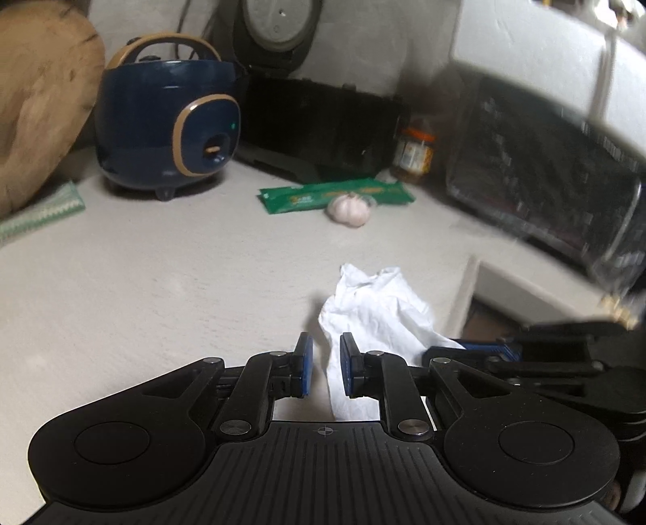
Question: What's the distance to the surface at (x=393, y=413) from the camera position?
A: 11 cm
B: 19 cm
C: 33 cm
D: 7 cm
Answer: D

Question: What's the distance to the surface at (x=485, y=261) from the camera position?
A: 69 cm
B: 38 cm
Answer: B

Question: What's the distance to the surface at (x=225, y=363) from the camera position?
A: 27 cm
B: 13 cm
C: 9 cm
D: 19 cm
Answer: D

